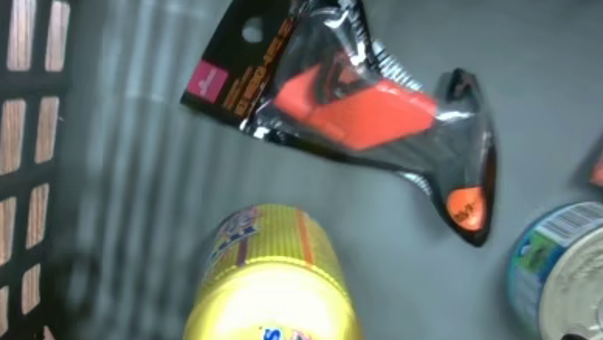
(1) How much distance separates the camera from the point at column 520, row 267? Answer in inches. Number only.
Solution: 9.1
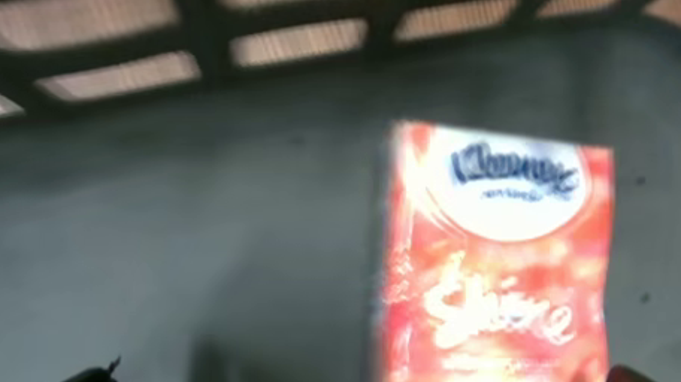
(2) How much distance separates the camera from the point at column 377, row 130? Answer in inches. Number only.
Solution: 5.2
